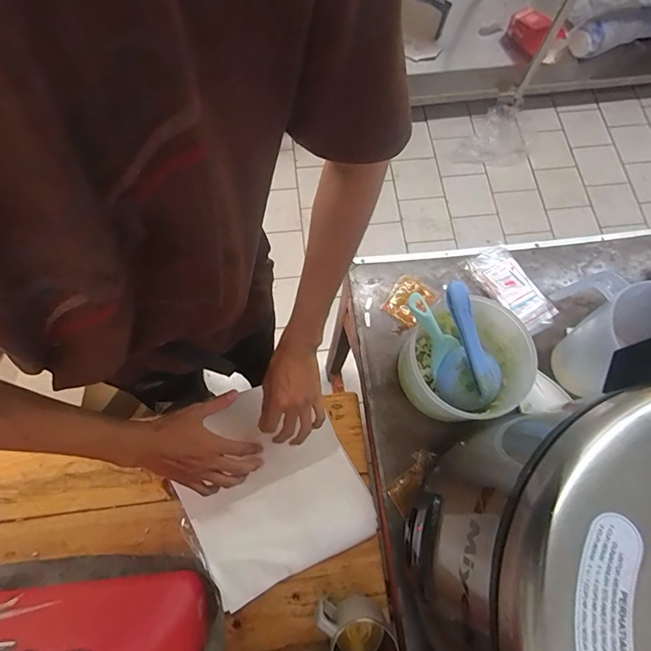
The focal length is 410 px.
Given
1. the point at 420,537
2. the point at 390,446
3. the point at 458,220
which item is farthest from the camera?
the point at 458,220

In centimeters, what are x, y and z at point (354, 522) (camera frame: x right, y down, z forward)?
(4.5, 30.4, 62.7)

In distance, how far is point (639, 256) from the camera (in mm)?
767

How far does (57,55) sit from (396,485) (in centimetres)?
58.6

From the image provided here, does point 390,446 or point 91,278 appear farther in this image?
point 390,446

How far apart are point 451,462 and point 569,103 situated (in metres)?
1.899

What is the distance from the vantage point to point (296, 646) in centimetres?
57.5

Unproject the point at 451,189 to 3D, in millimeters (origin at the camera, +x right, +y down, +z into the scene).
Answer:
(526, -565, 1691)

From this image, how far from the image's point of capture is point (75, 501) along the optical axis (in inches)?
24.77

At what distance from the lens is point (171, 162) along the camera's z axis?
0.812 ft

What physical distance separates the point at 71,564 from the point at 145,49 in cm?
68.9

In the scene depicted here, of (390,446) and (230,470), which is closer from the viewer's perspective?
(230,470)

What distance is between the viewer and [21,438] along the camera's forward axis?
1.314 ft

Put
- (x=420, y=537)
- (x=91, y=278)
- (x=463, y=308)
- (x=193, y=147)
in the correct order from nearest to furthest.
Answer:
(x=193, y=147), (x=91, y=278), (x=420, y=537), (x=463, y=308)

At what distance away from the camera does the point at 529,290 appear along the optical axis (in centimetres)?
70.0

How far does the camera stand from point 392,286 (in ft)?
2.309

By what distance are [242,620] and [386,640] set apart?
0.682 ft

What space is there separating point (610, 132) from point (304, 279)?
1.904 meters

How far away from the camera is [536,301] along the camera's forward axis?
2.259 feet

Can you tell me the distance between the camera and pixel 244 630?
589 millimetres

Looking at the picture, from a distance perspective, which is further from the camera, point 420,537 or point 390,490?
point 390,490

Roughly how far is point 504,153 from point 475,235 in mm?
408

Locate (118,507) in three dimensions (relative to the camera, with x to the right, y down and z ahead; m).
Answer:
(-0.319, 0.280, 0.629)
